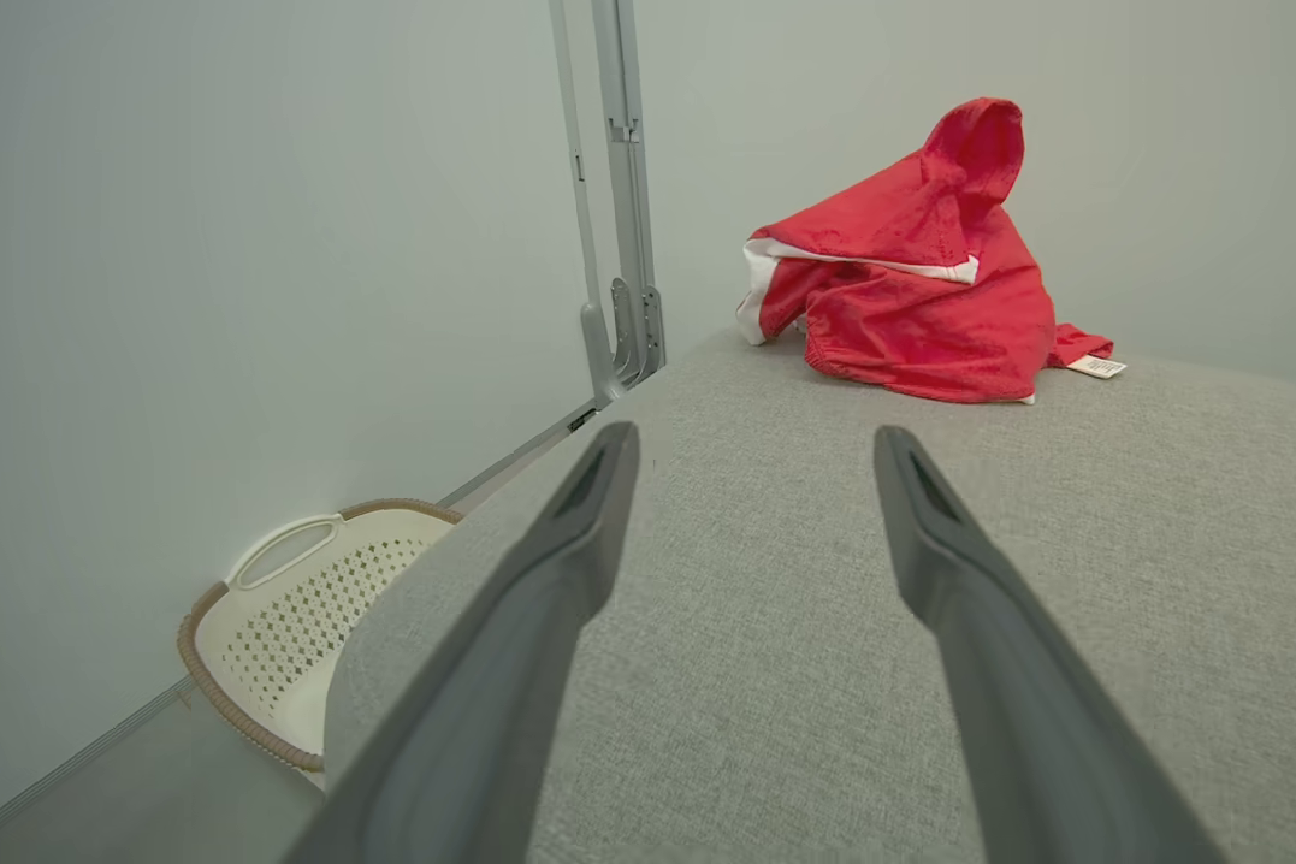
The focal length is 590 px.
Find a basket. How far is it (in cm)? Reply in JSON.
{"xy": [267, 625], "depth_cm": 60.2}
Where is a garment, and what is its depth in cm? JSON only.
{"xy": [904, 270], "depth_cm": 40.1}
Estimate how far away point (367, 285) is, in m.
0.625
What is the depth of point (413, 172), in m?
0.639
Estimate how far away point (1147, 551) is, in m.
0.271
